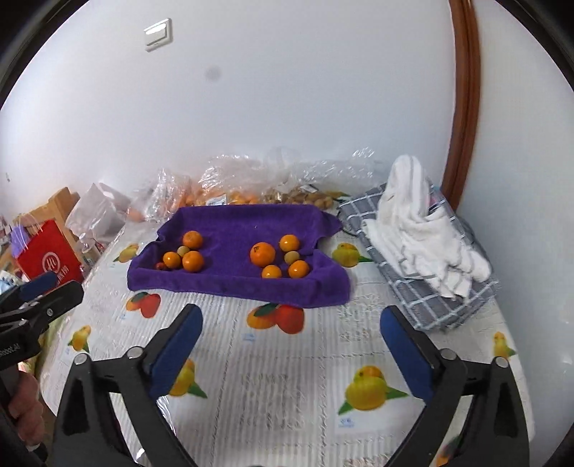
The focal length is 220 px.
Estimate depth: the point at <189, 229>.
(A) 79.6 centimetres
(B) 47.1 centimetres
(B) 47.1 centimetres
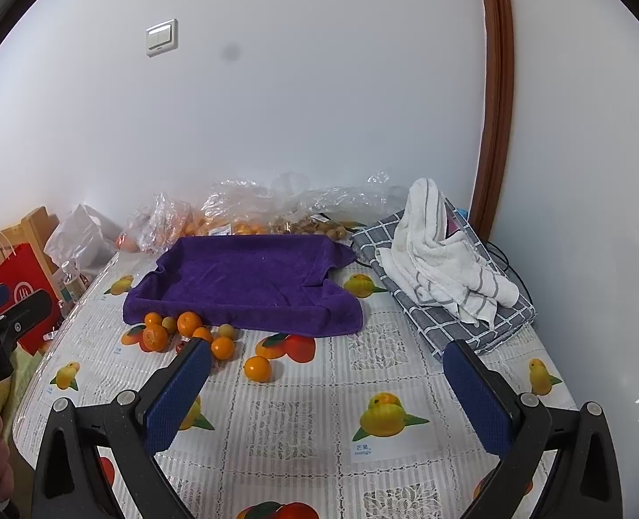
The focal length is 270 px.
Estimate depth: the point at <342, 153>.
(A) 59.0 centimetres
(B) 116.6 centimetres
(C) 83.0 centimetres
(A) 59.0 centimetres
